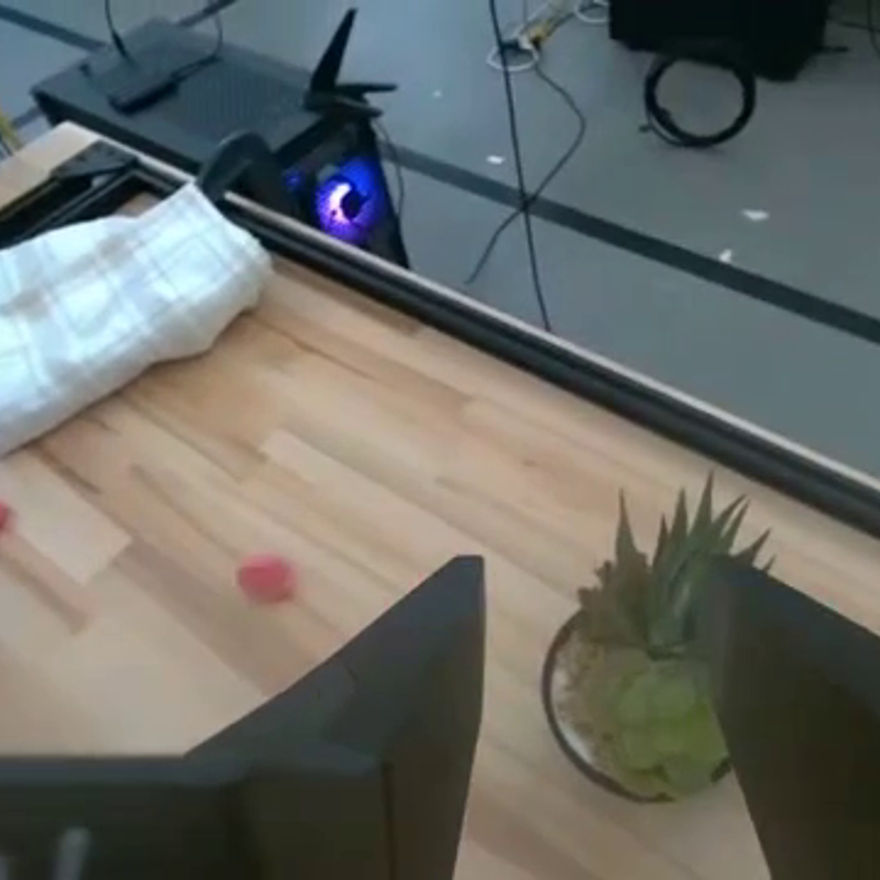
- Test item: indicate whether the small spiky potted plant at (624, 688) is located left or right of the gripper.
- Going by the photo, right.
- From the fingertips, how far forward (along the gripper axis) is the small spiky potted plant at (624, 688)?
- 201mm in the pointing direction.
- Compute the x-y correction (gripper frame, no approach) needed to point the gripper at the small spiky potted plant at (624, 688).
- It's 32mm right and 175mm down.
